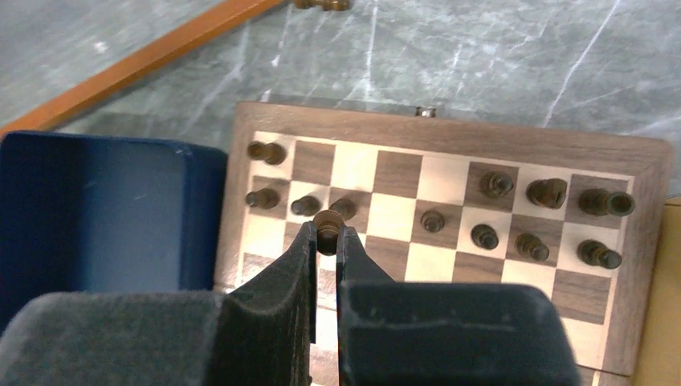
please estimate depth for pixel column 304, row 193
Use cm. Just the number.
25.6
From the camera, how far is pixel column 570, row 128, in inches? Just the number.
9.3
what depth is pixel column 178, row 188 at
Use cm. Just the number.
30.8
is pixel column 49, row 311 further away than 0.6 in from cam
Yes.
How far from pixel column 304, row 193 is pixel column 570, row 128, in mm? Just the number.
191
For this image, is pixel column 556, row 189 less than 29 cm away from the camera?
Yes.
